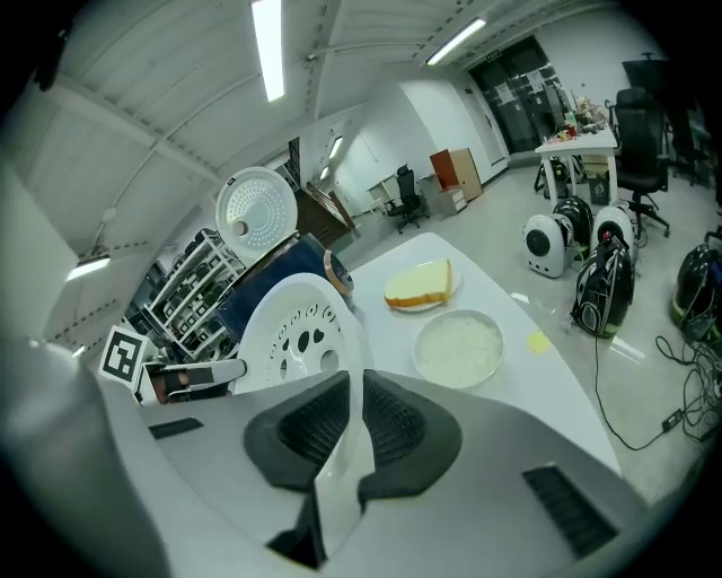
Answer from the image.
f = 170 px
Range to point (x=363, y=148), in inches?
It's about 137.9 in away.
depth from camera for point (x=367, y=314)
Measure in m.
Roughly 0.374 m from the viewpoint.
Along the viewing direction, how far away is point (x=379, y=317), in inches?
13.5 in.
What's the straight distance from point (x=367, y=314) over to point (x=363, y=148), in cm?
Best guess: 462.6 cm.
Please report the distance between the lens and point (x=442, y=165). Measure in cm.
Somewhere near 229.9 cm.
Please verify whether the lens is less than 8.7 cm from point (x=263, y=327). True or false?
false
